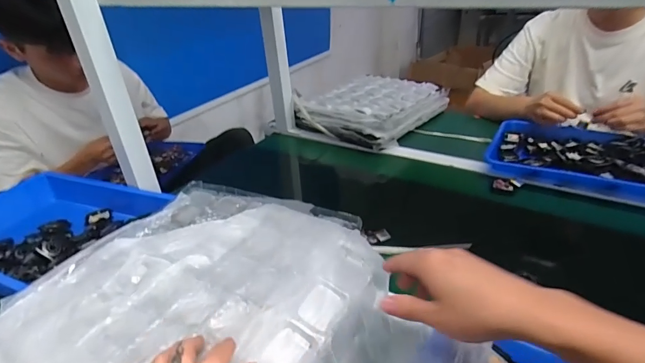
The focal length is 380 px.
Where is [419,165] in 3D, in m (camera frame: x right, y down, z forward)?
(0.225, -0.037, 0.884)

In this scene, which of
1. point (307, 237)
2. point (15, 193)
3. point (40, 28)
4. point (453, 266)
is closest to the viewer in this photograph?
point (453, 266)

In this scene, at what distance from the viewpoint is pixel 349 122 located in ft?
2.981

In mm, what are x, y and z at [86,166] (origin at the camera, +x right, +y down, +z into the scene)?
(-600, -39, 972)

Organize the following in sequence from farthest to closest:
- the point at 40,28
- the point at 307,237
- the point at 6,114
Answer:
1. the point at 6,114
2. the point at 40,28
3. the point at 307,237

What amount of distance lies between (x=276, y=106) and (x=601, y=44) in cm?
81.4

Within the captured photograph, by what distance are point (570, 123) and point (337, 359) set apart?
768 mm

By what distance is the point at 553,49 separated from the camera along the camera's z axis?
3.221 feet

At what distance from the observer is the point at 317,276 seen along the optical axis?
0.422m

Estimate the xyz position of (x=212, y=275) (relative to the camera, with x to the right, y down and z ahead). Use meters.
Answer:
(-0.128, 0.109, 0.443)

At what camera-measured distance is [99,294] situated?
1.394ft

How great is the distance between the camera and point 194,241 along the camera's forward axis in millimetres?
495

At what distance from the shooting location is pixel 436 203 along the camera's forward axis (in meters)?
1.488

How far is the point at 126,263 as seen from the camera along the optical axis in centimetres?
45.0

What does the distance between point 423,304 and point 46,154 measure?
39.56 inches

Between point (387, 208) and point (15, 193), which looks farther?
point (387, 208)

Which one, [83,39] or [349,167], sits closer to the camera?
[83,39]

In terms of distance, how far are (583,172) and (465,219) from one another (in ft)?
2.135

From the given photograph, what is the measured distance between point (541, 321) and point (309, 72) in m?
2.006

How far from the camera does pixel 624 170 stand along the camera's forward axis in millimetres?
712

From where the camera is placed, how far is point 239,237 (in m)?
0.502

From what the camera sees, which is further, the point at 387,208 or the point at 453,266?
the point at 387,208

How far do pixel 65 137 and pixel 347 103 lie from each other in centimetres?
71.3
